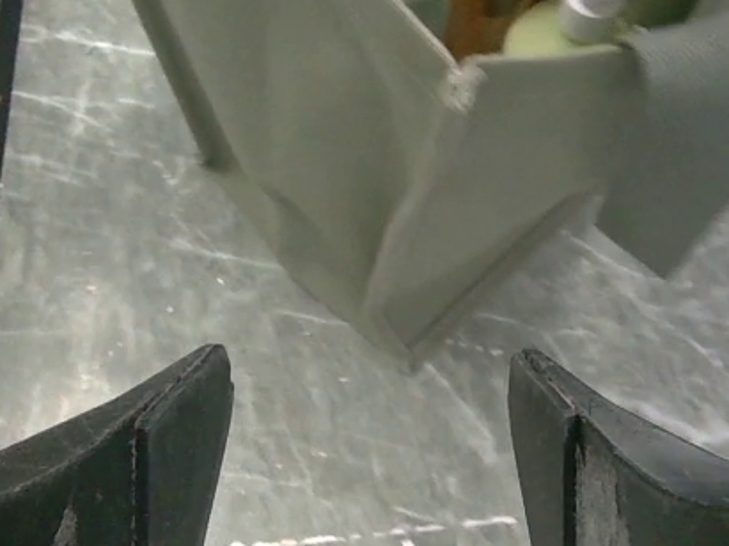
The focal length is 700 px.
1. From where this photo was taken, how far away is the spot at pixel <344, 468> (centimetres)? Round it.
Roughly 41 cm.
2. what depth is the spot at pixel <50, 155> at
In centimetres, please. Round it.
Roughly 50 cm from the viewpoint.
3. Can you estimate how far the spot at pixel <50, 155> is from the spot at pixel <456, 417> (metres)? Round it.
The distance is about 0.33 m.
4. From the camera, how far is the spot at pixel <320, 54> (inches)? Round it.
10 in.
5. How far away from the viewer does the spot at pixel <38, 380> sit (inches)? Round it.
I'd say 17 in.
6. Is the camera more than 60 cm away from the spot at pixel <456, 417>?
no
